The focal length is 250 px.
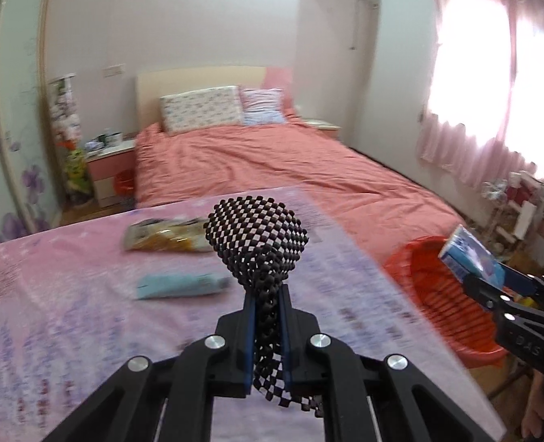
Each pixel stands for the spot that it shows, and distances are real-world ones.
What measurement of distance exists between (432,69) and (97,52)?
3.042 metres

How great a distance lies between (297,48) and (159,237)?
100.99 inches

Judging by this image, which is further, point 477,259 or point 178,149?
point 178,149

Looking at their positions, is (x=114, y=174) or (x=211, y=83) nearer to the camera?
(x=114, y=174)

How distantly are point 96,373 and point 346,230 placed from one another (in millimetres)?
802

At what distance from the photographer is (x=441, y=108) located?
1.863 meters

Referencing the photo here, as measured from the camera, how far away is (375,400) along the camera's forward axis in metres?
0.057

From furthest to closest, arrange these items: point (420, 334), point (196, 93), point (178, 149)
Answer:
point (196, 93), point (178, 149), point (420, 334)

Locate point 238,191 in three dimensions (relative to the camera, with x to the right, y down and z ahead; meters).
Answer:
(-0.139, -0.123, 1.032)

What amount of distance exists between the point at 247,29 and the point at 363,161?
1.632m

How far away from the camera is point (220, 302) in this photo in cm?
26.9

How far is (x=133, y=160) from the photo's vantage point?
1.626 metres

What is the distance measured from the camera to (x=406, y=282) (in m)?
0.323

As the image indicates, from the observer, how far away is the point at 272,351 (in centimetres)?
9.4

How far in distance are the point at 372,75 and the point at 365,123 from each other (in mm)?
653

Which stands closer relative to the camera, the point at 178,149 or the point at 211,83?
the point at 178,149

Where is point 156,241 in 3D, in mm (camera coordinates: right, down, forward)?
(-163, 27, 325)

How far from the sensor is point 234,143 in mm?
1620

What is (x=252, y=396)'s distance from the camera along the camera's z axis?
0.181 meters

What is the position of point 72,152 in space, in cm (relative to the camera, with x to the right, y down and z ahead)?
(-157.5, -57.3, 145.3)

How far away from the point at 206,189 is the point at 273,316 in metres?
0.995

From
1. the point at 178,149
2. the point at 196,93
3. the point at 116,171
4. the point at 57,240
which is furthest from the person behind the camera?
the point at 196,93

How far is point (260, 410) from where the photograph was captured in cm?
17.0
